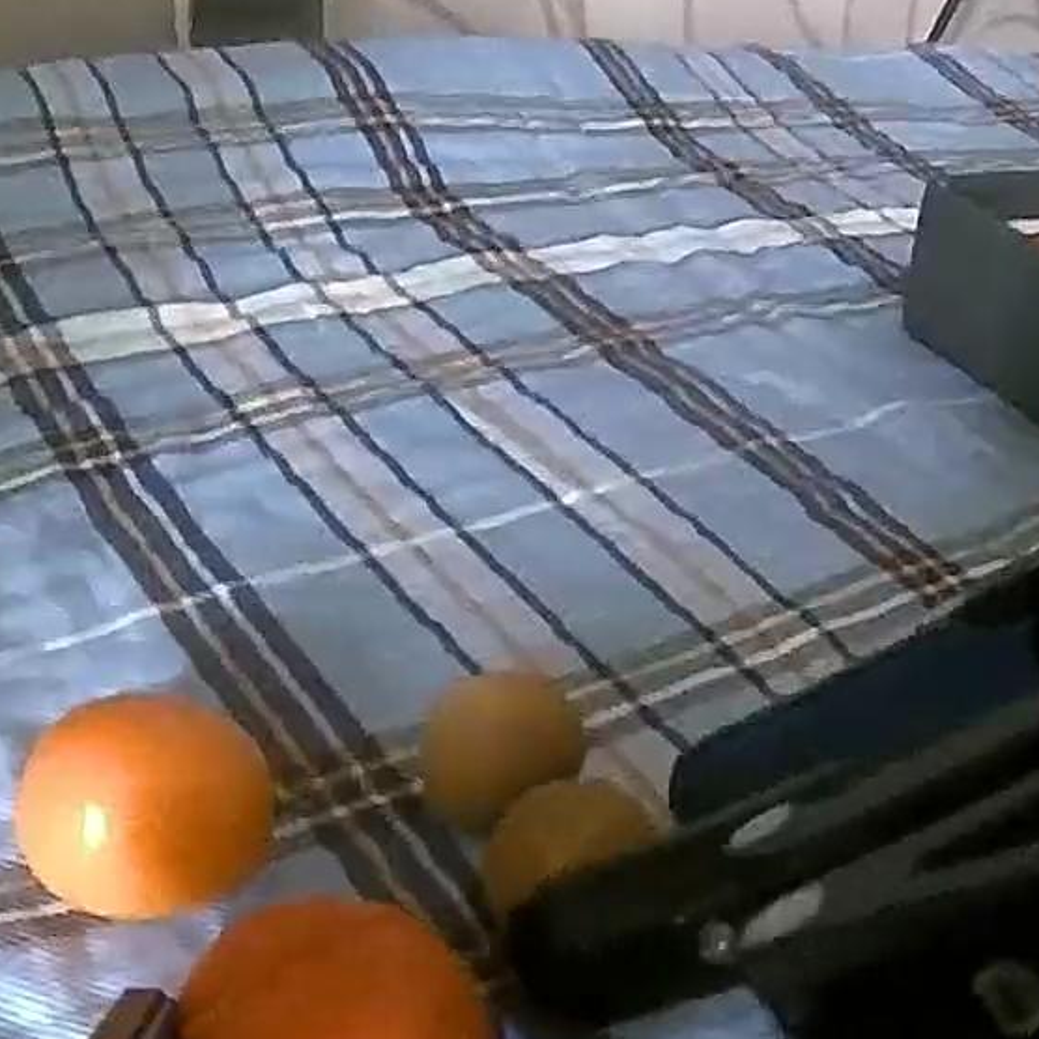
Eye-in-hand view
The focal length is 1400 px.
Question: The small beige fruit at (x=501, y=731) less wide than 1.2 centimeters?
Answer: no

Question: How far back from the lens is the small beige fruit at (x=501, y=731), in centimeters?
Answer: 19.8

